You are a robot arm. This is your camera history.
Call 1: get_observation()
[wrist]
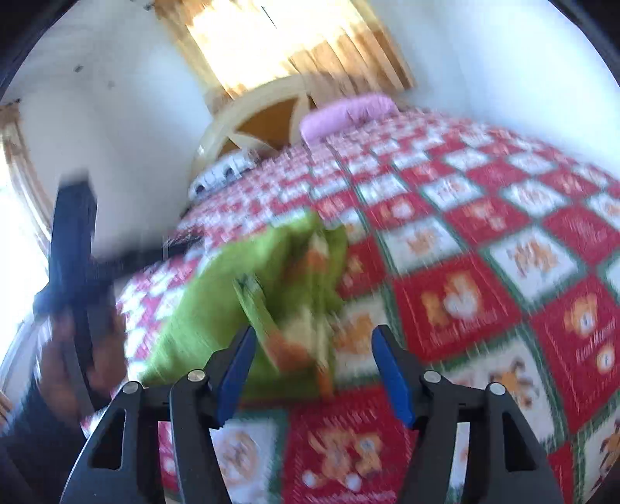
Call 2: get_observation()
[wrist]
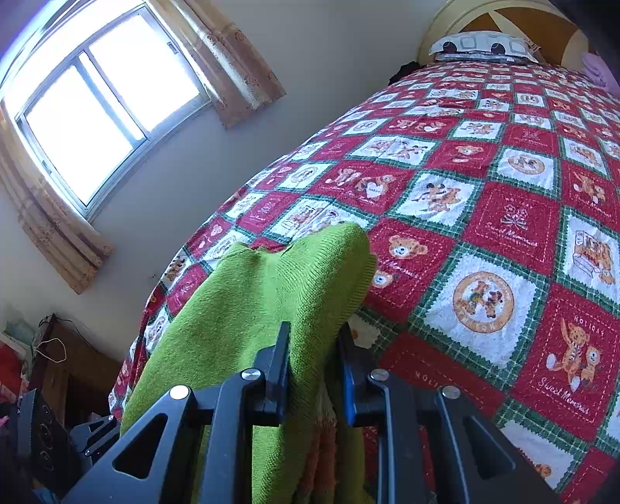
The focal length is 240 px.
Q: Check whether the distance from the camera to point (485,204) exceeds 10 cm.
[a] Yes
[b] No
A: a
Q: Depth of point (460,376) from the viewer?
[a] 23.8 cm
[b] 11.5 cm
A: b
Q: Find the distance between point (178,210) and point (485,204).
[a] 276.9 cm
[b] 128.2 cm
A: b
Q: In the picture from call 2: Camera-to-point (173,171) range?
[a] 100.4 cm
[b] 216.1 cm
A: a
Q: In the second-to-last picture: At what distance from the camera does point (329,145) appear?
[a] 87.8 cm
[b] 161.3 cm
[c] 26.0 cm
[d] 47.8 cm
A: a
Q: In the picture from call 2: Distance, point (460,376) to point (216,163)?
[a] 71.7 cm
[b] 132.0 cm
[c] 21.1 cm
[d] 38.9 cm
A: b
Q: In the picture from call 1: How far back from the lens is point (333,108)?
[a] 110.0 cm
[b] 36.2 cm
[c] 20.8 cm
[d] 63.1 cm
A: a
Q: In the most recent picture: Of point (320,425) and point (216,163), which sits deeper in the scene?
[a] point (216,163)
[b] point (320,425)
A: a
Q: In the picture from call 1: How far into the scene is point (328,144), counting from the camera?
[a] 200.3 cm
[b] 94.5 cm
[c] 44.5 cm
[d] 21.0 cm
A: b
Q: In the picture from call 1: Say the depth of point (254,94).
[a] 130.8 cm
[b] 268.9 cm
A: a
